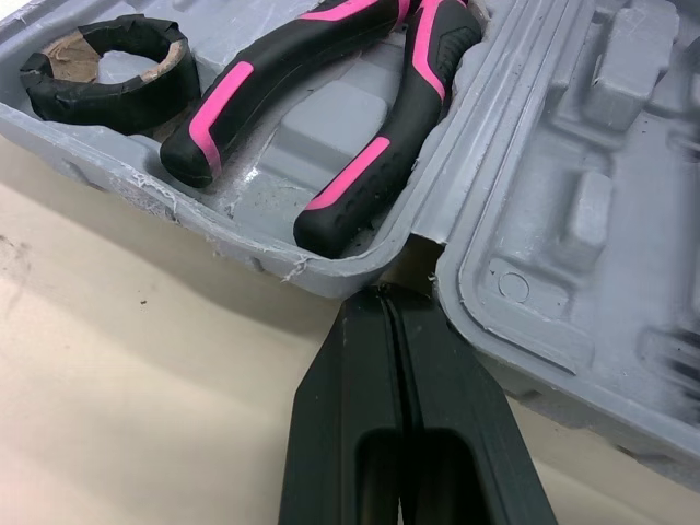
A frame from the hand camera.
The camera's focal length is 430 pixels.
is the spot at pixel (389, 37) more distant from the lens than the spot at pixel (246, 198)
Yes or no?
yes
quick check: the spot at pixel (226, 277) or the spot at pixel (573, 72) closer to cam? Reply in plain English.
Out of the spot at pixel (226, 277) and the spot at pixel (573, 72), closest to the camera is the spot at pixel (226, 277).
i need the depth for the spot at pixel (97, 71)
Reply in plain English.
The spot at pixel (97, 71) has a depth from the camera of 4.8 inches.
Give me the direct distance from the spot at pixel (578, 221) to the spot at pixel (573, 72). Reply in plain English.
The real-world distance between the spot at pixel (578, 221) and the spot at pixel (573, 72) is approximately 2.2 inches.
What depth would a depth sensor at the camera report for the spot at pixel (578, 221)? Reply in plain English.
From the lens, the spot at pixel (578, 221) is about 4.1 inches away.
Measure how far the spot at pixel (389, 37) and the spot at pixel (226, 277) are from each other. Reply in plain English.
The distance separating the spot at pixel (389, 37) and the spot at pixel (226, 277) is roughly 3.9 inches.
